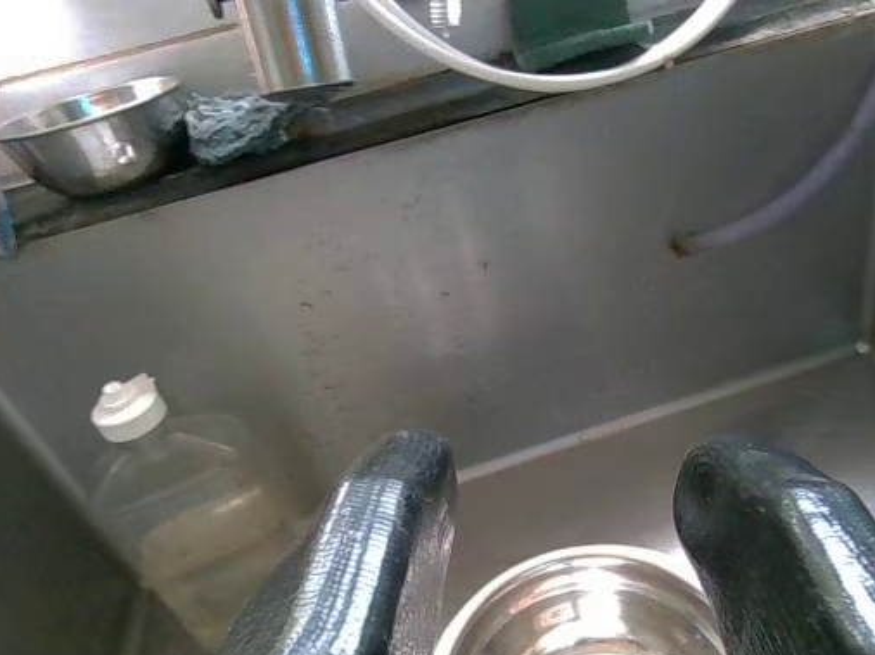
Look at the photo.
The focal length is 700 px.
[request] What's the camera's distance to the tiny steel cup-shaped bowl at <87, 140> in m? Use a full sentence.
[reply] The distance between the lens and the tiny steel cup-shaped bowl at <87, 140> is 0.294 meters.
